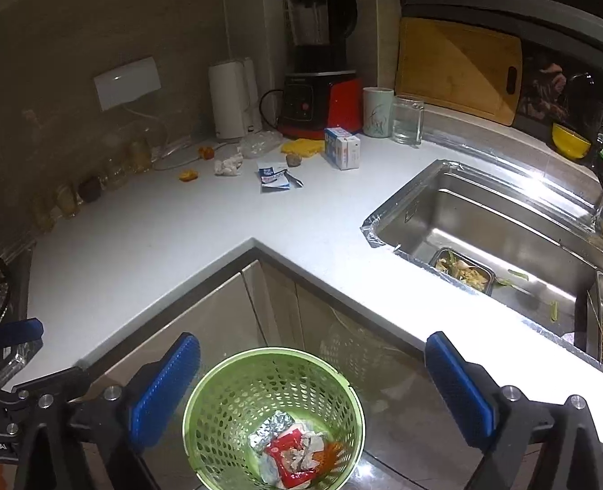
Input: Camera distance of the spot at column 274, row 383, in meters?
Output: The spot at column 274, row 383 sits about 0.481 m away.
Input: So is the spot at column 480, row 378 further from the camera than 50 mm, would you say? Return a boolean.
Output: true
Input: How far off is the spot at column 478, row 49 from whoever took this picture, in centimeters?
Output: It's 52.9 cm away.
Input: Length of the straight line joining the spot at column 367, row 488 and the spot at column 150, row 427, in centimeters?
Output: Close to 98.0 cm.
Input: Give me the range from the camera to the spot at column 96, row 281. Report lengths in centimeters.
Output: That's 35.7 cm.
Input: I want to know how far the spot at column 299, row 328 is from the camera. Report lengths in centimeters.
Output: Somewhere near 49.3 cm.
